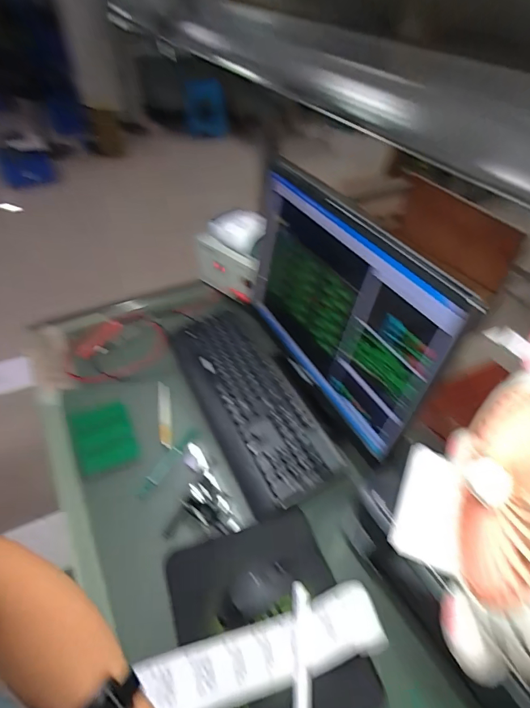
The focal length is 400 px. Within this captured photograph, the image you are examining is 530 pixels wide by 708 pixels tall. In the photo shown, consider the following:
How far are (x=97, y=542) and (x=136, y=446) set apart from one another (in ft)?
0.51

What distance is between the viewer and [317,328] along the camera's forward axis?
2.137 ft

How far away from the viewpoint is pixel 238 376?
747 millimetres

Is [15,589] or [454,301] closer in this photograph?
[15,589]

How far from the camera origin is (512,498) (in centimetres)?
34.6

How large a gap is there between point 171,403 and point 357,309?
14.57 inches

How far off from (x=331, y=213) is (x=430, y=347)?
0.24 metres

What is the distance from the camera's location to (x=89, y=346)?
830 millimetres

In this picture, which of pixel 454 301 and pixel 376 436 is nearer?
pixel 454 301

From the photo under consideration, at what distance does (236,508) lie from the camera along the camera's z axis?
598 millimetres

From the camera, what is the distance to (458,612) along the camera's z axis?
0.39 meters

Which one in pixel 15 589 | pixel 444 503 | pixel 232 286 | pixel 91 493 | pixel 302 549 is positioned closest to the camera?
pixel 15 589

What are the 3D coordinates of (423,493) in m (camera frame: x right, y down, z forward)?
(0.197, 0.173, 0.501)

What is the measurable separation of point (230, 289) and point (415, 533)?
64.5 centimetres

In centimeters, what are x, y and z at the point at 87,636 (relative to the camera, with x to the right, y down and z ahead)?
(-14.0, 22.1, 31.8)

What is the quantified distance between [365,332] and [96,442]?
1.546 feet

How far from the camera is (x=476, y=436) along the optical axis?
44.5cm

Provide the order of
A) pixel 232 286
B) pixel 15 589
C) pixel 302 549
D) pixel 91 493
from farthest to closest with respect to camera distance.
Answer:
pixel 232 286 → pixel 91 493 → pixel 302 549 → pixel 15 589

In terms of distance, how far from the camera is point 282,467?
2.049ft

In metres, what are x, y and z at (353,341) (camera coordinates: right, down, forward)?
(0.126, -0.018, 0.574)

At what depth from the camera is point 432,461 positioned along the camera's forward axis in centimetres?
52.5

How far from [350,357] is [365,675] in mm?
383

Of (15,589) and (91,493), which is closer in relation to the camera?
(15,589)
